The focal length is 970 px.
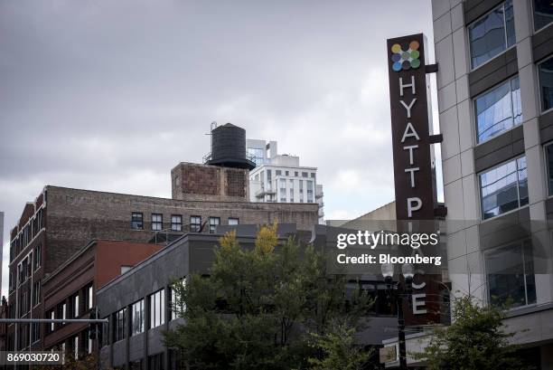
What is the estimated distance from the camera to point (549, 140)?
107 ft

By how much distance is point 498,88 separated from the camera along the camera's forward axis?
35375 mm

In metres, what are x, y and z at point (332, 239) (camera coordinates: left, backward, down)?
(-3.02, -52.56, 2.95)

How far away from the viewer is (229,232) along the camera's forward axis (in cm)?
4775

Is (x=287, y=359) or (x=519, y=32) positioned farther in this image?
(x=287, y=359)

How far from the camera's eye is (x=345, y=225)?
67.9 meters

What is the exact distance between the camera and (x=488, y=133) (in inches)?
1405

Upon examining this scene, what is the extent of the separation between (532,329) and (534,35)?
33.2 ft

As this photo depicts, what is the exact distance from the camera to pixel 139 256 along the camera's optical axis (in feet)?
231

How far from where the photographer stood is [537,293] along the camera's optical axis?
3225 cm

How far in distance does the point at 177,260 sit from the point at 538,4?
25.7 meters

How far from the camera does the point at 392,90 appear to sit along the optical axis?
129ft

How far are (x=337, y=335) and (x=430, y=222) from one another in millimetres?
5847

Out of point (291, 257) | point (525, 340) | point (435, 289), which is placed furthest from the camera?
point (291, 257)

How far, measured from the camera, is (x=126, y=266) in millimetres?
70812

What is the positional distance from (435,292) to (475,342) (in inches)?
300

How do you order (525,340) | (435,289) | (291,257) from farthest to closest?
(291,257) > (435,289) > (525,340)

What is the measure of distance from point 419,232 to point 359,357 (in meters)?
6.51

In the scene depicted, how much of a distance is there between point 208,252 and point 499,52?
70.2 ft

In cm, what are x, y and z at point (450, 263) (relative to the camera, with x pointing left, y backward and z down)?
(-656, -3647, 296)

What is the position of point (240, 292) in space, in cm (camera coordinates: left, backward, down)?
(161, -4369, 486)
